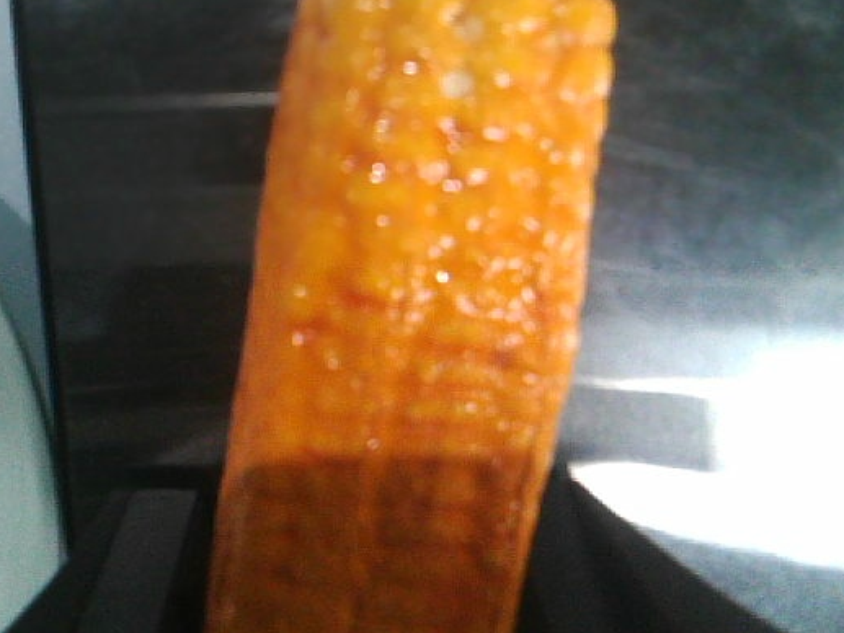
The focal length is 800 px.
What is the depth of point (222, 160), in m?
0.12
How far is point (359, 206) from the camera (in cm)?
8.3
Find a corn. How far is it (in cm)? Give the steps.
Pixel: (439, 119)
Opposite edges: (248, 325), (570, 370)
Size in the image = √((570 - 248)² + (370 - 325)²) = 325 px
Actual size ≈ 3.6 cm
Depth = focal length × actual size / size in the image = 800 × 3.6 / 325 = 8.9 cm
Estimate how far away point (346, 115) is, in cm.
8.3
